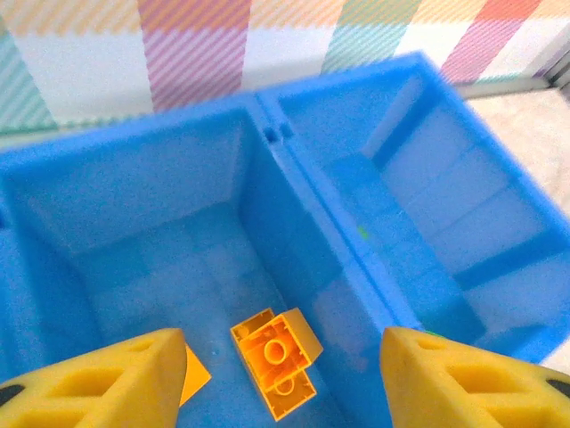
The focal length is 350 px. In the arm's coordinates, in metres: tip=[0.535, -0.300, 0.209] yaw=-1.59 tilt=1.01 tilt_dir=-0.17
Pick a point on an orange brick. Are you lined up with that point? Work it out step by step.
Orange brick: pixel (274, 355)
Spot straight below the gripper: (223, 393)
Error right in the picture ≈ 0.023 m
Error up in the picture ≈ 0.016 m
Picture right, in the arm's axes = (cos(yaw), sin(yaw)) = (cos(-1.59), sin(-1.59)) = (-0.019, -1.000)
Picture up, in the arm's axes = (-sin(yaw), cos(yaw)) = (1.000, -0.019)
Move = error right × picture right + error up × picture up = 0.023 × (-0.019, -1.000) + 0.016 × (1.000, -0.019) = (0.016, -0.023) m
Target = tip + move = (0.535, -0.300) + (0.016, -0.023) = (0.551, -0.323) m
Distance to move = √(0.016² + (-0.023)²) = 0.028 m
Lined up (within 0.02 m)? 0.028 ≥ 0.02, so no
